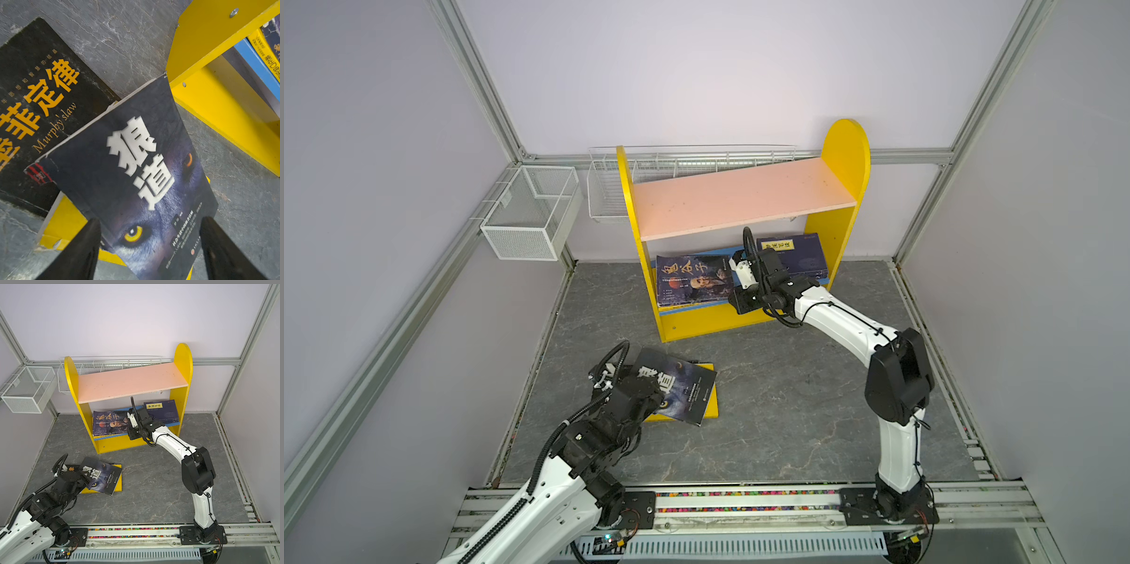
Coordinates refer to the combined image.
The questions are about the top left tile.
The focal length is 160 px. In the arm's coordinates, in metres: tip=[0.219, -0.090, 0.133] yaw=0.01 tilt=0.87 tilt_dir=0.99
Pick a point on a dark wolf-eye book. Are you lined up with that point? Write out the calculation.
Dark wolf-eye book: at (127, 169)
Spot straight below the gripper: (108, 210)
Offset right in the picture ≈ 0.016 m
Offset up in the picture ≈ 0.035 m
Picture right, in the arm's axes = (cos(yaw), sin(yaw)) = (cos(0.01), sin(0.01)) = (1.000, 0.010)
Picture up, in the arm's axes = (-sin(yaw), cos(yaw)) = (-0.010, 1.000)
Move = offset right * picture right + offset up * picture up = 0.016 * (1.000, 0.010) + 0.035 * (-0.010, 1.000) = (0.016, 0.035) m
New position = tip + move = (0.219, -0.090) + (0.016, 0.035) = (0.235, -0.055) m
Distance to move = sqrt(0.016^2 + 0.035^2) = 0.038 m
Lined up (within 0.02 m)? 0.038 >= 0.02, so no
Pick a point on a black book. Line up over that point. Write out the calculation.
Black book: at (5, 109)
Spot straight below the gripper: (108, 210)
Offset right in the picture ≈ -0.088 m
Offset up in the picture ≈ 0.084 m
Picture right, in the arm's axes = (cos(yaw), sin(yaw)) = (cos(0.01), sin(0.01)) = (1.000, 0.010)
Picture up, in the arm's axes = (-sin(yaw), cos(yaw)) = (-0.010, 1.000)
Move = offset right * picture right + offset up * picture up = -0.088 * (1.000, 0.010) + 0.084 * (-0.010, 1.000) = (-0.089, 0.083) m
New position = tip + move = (0.219, -0.090) + (-0.089, 0.083) = (0.130, -0.007) m
Distance to move = sqrt((-0.089)^2 + 0.083^2) = 0.122 m
Lined up before the move (within 0.02 m)? 0.122 >= 0.02, so no
